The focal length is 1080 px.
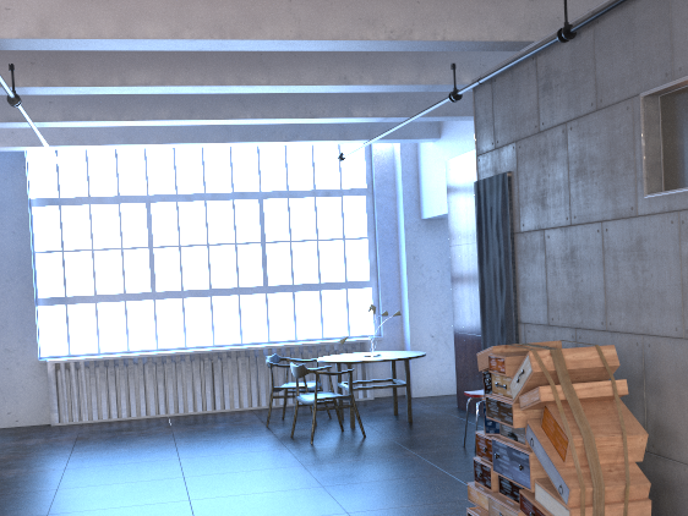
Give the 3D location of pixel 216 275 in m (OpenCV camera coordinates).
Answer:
(-1.76, 0.25, 15.19)

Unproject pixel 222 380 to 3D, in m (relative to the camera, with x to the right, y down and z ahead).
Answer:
(-1.65, 1.68, 14.85)

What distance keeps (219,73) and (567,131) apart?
355 cm

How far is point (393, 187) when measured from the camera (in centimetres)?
1556

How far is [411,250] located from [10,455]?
19.7 feet

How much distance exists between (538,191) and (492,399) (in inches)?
74.9

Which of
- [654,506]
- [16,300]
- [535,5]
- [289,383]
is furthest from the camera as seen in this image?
[16,300]

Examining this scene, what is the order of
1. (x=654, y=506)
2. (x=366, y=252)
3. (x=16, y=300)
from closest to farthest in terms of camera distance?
(x=654, y=506) < (x=16, y=300) < (x=366, y=252)

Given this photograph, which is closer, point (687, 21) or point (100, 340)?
point (687, 21)

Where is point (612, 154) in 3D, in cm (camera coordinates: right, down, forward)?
(164, -63, 657)

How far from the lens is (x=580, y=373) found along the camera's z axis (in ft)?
19.6

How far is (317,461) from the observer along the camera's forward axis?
34.0ft

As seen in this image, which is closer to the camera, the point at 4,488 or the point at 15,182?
the point at 4,488

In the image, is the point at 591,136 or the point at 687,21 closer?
the point at 687,21

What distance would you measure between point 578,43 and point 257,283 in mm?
8878

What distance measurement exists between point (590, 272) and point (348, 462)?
402 cm

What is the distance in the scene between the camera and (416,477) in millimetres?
9225

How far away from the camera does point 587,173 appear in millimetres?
6959

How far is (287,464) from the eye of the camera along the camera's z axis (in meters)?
10.3

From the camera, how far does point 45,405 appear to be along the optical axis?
47.9 ft

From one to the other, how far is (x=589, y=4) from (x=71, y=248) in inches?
345

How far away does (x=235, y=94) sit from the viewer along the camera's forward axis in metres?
11.6

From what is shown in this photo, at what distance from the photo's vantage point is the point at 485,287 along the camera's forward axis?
903 cm
